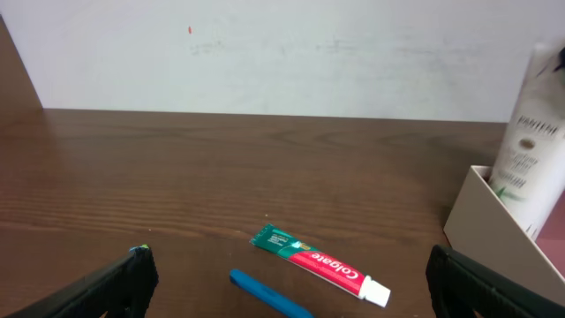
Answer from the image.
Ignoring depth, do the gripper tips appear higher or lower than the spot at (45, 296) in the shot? Higher.
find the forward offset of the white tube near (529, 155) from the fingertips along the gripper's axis 13.3 centimetres forward.
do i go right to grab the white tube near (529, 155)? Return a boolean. true
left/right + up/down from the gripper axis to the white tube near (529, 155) 19.3 centimetres right / 2.3 centimetres down.
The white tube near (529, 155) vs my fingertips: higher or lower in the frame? Higher.
